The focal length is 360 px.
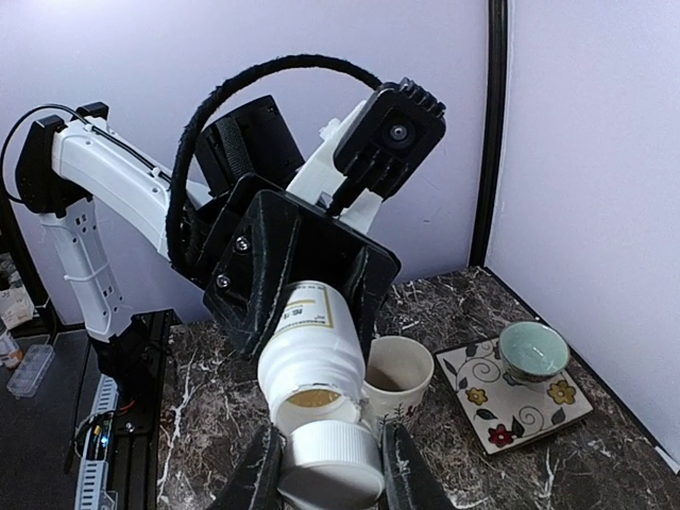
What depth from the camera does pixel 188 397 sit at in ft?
1.71

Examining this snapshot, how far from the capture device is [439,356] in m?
0.56

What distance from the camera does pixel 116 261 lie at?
2.122 ft

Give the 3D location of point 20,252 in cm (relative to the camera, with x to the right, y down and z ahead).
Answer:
(-61.9, -0.7, 54.5)

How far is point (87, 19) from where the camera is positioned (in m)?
0.42

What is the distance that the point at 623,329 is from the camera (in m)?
0.46

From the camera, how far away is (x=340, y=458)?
7.6 centimetres

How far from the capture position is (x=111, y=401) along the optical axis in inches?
19.61

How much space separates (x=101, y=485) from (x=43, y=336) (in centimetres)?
43.3

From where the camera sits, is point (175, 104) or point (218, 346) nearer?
point (175, 104)

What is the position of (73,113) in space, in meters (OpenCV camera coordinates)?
(-0.270, -0.150, 0.297)

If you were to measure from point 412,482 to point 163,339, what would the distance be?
0.68m

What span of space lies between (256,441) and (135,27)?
2.079 feet

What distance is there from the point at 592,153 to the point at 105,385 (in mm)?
919

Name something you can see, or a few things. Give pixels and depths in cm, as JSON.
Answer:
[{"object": "white cap", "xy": [333, 463], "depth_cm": 7.6}, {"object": "small pale green bowl", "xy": [533, 352], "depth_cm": 51.0}]

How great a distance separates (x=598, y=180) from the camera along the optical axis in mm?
476

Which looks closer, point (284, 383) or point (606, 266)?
point (284, 383)

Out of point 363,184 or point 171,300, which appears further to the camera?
point 171,300
